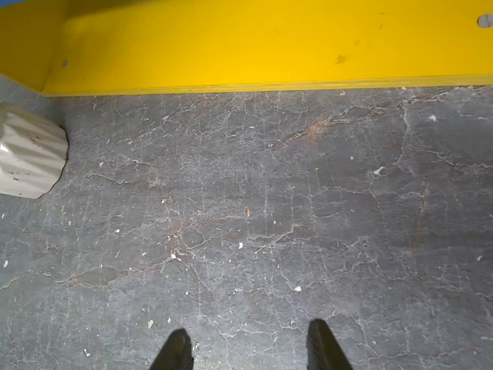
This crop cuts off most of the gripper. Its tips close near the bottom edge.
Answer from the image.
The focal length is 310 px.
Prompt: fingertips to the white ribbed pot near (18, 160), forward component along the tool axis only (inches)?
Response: 8.9 inches

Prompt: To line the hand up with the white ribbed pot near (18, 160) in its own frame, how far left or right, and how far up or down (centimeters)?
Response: left 23.0 centimeters, down 4.1 centimeters

